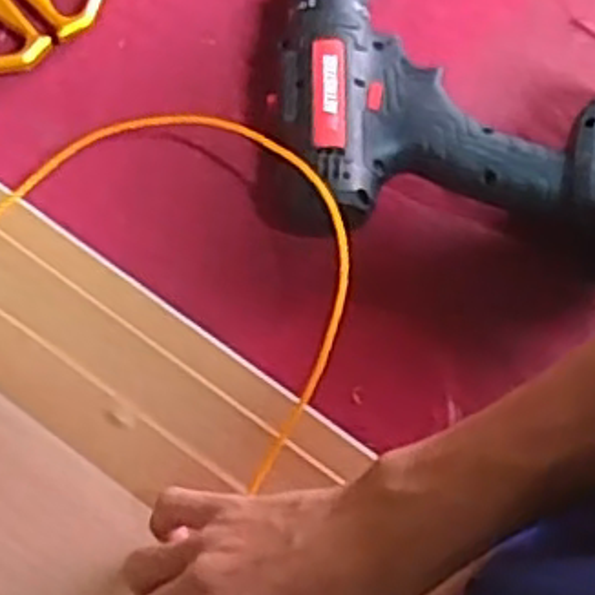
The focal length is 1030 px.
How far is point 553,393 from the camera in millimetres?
390

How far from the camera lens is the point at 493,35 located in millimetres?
607

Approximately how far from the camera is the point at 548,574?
0.35m

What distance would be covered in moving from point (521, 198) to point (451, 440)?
178 mm

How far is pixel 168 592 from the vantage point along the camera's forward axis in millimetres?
410

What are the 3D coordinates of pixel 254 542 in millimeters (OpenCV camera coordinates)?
(-17, 98, 412)

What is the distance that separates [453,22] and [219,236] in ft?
0.64

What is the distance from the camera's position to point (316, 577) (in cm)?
39.5

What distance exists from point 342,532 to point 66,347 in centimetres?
18.4

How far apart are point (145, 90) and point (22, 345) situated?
6.54 inches

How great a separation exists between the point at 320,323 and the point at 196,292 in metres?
0.07

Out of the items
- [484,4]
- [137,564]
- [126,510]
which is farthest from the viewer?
[484,4]

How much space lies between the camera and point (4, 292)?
1.693ft

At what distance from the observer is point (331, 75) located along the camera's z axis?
1.759 feet

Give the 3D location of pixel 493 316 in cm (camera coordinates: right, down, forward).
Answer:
(10.4, 1.0, 54.9)

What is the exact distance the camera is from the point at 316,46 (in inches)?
21.38

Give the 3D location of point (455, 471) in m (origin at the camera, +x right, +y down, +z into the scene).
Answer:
(0.060, 0.067, 0.394)

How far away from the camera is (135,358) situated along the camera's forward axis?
1.677 feet

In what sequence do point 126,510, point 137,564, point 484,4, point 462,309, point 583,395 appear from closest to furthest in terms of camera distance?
point 583,395 < point 137,564 < point 126,510 < point 462,309 < point 484,4

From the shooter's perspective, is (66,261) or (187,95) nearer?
(66,261)

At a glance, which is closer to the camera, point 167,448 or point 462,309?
point 167,448

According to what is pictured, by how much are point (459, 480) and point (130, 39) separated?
1.094ft

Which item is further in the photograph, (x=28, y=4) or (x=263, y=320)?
(x=28, y=4)
